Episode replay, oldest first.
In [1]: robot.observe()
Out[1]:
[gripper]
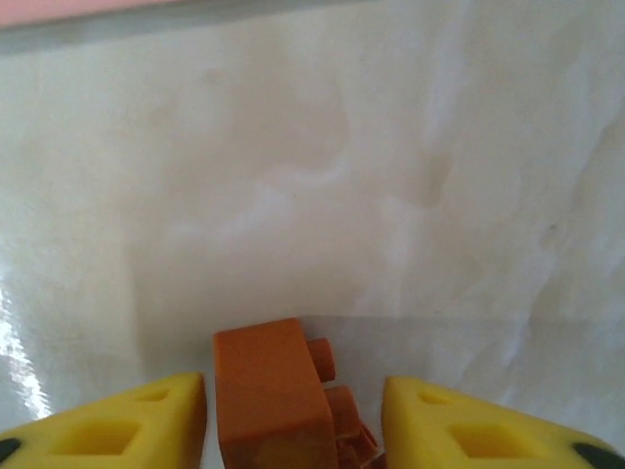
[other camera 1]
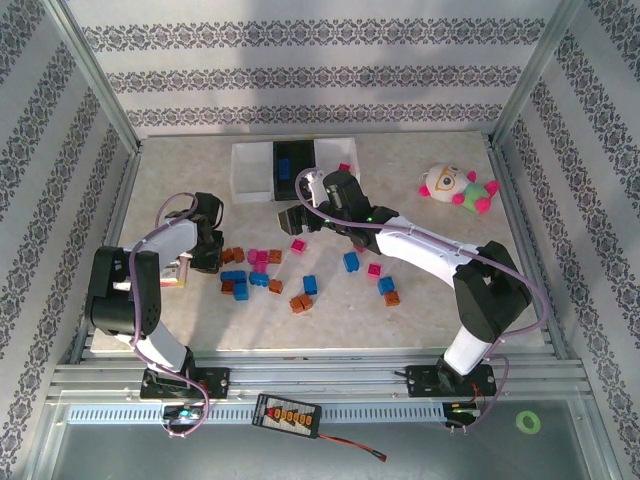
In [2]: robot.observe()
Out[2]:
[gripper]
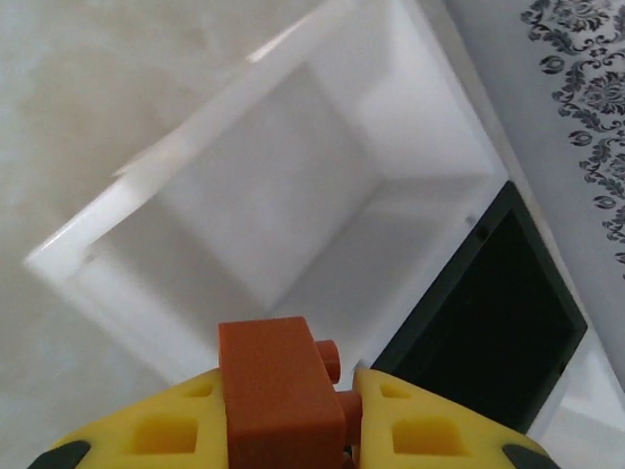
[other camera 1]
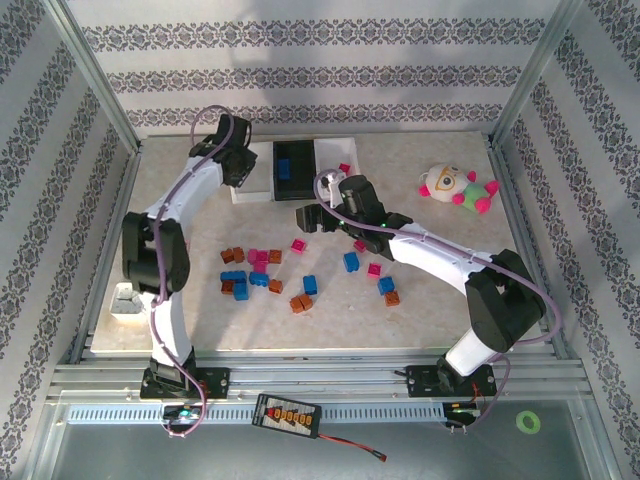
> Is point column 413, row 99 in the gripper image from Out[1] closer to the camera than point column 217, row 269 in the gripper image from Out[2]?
yes
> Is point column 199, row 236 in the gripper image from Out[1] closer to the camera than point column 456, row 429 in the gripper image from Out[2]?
no
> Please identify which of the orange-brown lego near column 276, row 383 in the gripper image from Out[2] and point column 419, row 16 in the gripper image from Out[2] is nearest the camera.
orange-brown lego near column 276, row 383 in the gripper image from Out[2]
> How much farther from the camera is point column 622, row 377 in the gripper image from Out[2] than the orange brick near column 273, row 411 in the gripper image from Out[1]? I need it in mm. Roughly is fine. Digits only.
407
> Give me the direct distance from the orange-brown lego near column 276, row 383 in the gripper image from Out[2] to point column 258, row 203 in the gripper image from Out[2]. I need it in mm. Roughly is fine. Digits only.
170
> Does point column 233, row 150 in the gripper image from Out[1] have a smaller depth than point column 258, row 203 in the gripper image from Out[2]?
yes
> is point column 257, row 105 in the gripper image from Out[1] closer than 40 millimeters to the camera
no
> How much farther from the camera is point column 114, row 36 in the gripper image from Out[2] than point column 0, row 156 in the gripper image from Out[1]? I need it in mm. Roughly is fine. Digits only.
122
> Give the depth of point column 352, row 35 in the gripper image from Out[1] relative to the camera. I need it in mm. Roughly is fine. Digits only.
83
